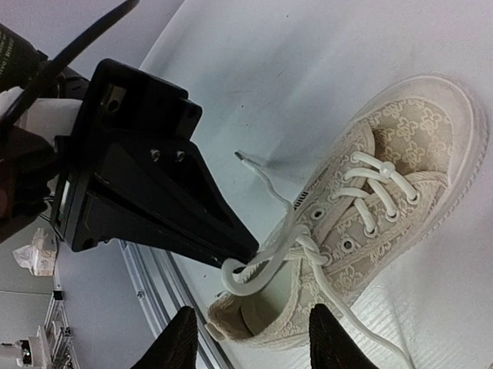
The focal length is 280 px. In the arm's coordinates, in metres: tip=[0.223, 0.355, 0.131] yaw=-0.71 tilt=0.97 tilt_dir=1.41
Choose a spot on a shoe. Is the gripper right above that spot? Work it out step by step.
Shoe: pixel (407, 186)
Going straight down, the gripper lands at: (328, 295)
Offset right in the picture ≈ 0.048 m
Offset up in the picture ≈ 0.057 m
Picture right, in the arm's axes = (cos(yaw), sin(yaw)) = (cos(-0.71), sin(-0.71)) = (0.758, -0.652)
Picture up, in the arm's axes = (-sin(yaw), cos(yaw)) = (0.652, 0.758)
Move = offset right × picture right + offset up × picture up = 0.048 × (0.758, -0.652) + 0.057 × (0.652, 0.758) = (0.074, 0.012) m
Target = tip + move = (0.223, 0.355) + (0.074, 0.012) = (0.297, 0.367) m
Distance to move = √(0.074² + 0.012²) = 0.075 m
Lined up (within 0.02 m)? 0.075 ≥ 0.02, so no
